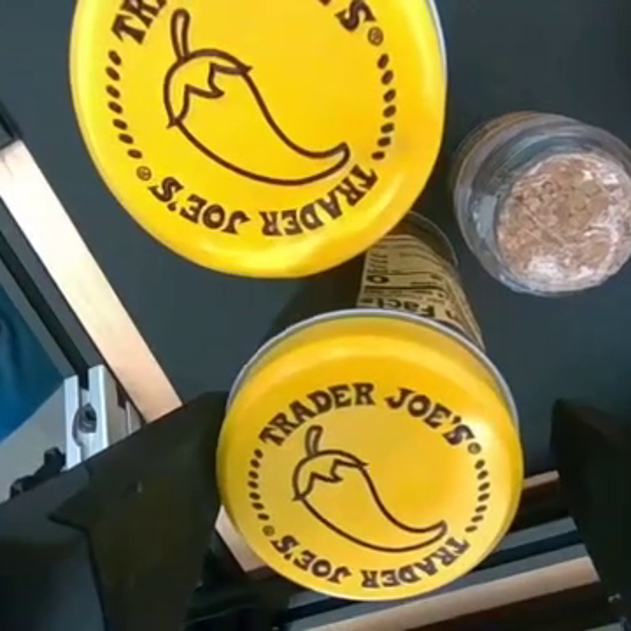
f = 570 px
1. how much do we shift the wrist sideways to center the fingers on the yellow-lidded jar
Give it in cm. Answer in a sentence.
The TCP must translate sideways to align with the yellow-lidded jar, by 0.7 centimeters to the left.
